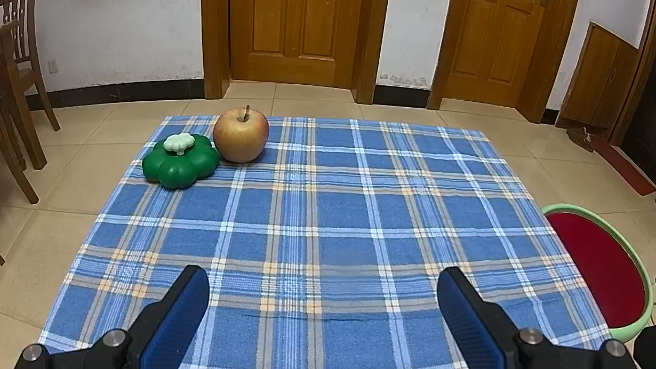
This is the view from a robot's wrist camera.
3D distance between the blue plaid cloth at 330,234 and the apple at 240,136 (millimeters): 155
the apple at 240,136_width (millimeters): 68
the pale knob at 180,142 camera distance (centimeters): 35.7
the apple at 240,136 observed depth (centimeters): 37.1
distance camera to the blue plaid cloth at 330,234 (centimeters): 32.1
